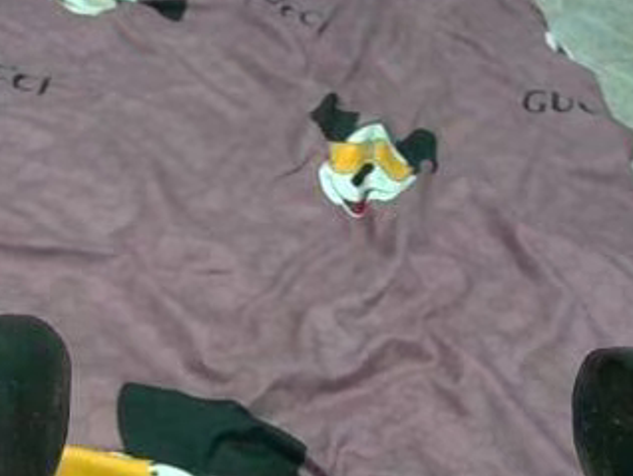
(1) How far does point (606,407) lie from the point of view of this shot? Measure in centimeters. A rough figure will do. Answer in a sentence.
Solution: Measured from the camera, point (606,407) is 9 centimeters away.
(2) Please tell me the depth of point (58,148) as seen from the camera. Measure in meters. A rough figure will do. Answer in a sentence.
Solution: From the viewpoint of this photo, point (58,148) is 0.60 meters away.
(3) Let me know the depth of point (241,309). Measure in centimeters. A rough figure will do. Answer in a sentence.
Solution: From the viewpoint of this photo, point (241,309) is 52 centimeters away.
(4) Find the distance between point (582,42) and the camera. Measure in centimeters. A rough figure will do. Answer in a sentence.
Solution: In camera coordinates, point (582,42) has a depth of 96 centimeters.
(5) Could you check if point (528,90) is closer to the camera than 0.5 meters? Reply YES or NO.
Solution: NO.
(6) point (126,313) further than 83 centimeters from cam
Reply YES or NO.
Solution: NO.
